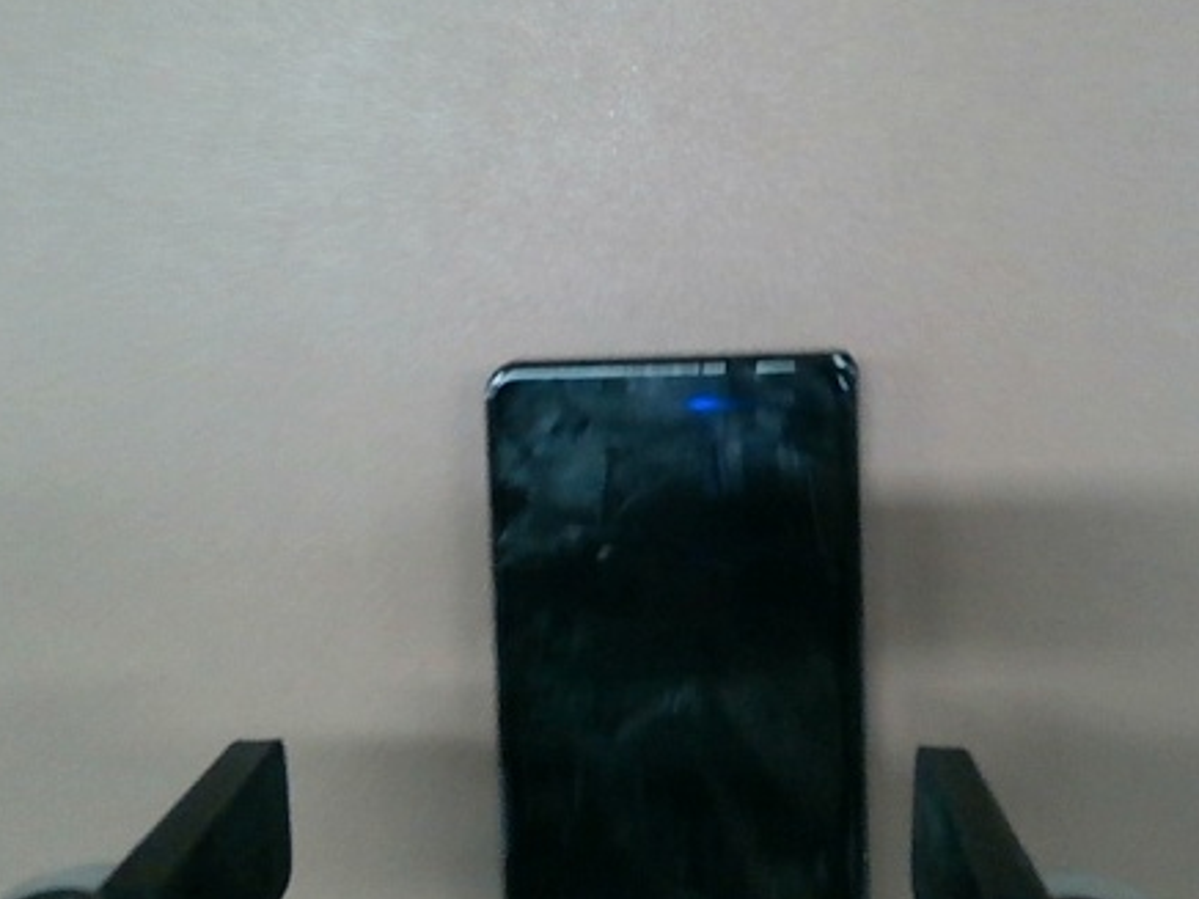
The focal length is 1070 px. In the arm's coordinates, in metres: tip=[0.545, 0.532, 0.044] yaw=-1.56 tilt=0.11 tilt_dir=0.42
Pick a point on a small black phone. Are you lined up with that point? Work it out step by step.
Small black phone: pixel (677, 567)
Where the gripper would land: (630, 703)
Gap right in the picture ≈ 0.009 m
Gap up in the picture ≈ 0.026 m
Picture right, in the arm's axes = (cos(yaw), sin(yaw)) = (cos(-1.56), sin(-1.56)) = (0.011, -1.000)
Picture up, in the arm's axes = (-sin(yaw), cos(yaw)) = (1.000, 0.011)
Move = gap right × picture right + gap up × picture up = 0.009 × (0.011, -1.000) + 0.026 × (1.000, 0.011) = (0.026, -0.009) m
Target = tip + move = (0.545, 0.532) + (0.026, -0.009) = (0.571, 0.523) m
Distance to move = √(0.026² + (-0.009)²) = 0.028 m
Lined up (within 0.02 m)? 0.028 ≥ 0.02, so no
